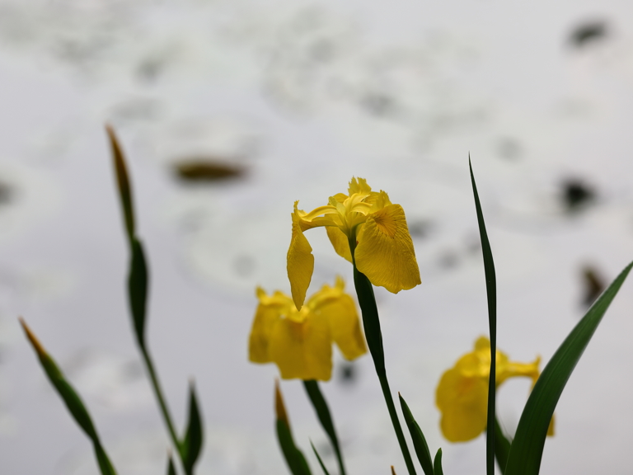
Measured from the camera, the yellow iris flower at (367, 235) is 422 millimeters away.
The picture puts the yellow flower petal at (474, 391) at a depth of 525 millimeters.
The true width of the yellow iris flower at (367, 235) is 74 millimeters.
